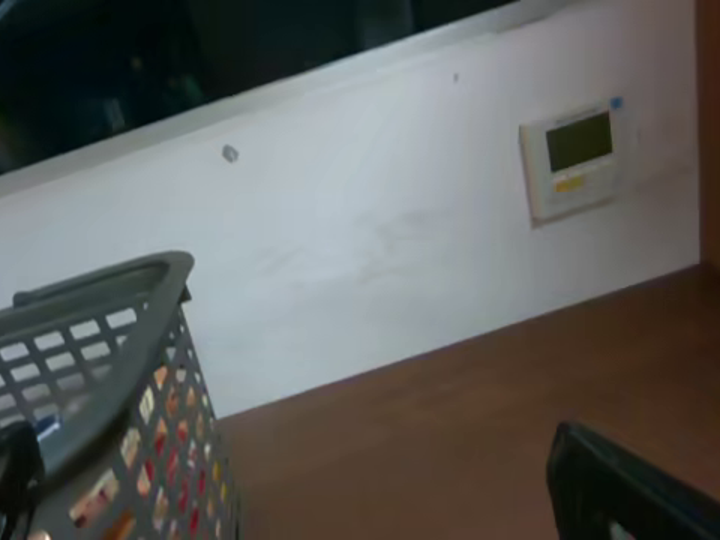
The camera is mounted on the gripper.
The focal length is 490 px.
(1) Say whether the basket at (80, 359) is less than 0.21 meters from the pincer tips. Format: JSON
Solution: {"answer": false}
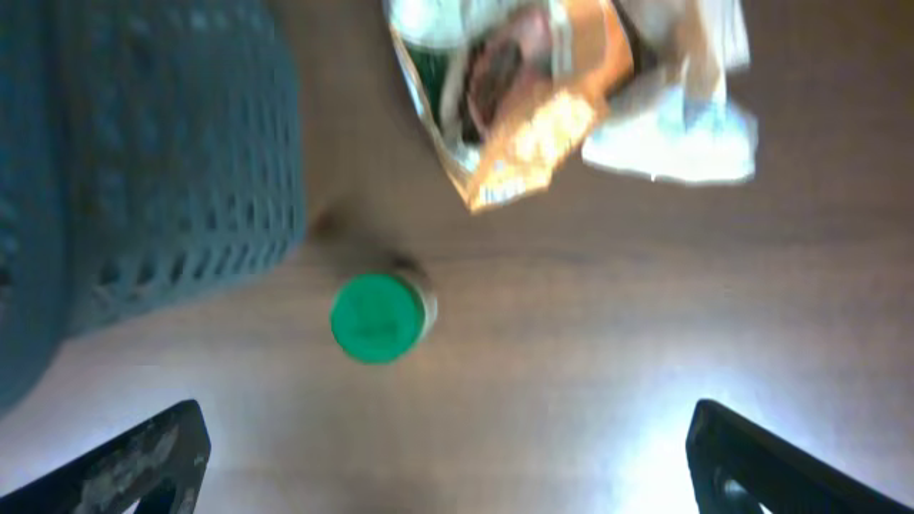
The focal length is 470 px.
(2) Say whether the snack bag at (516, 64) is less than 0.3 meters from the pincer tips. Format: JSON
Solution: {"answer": true}
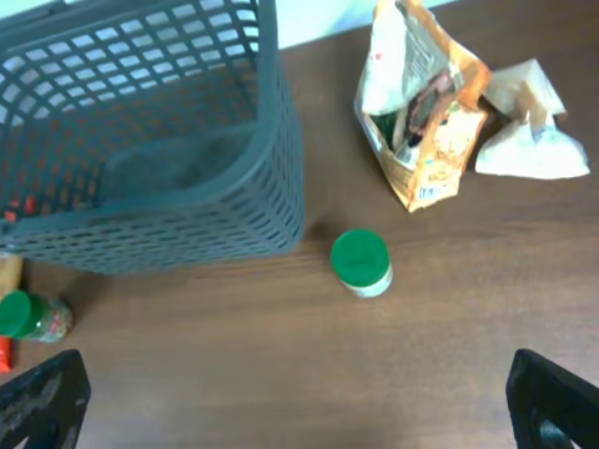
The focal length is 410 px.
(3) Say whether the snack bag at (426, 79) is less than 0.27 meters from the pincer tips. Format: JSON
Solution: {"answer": false}
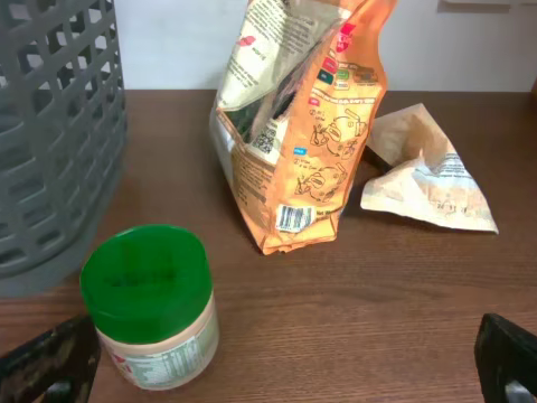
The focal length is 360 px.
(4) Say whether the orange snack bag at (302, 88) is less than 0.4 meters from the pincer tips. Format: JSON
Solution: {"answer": true}
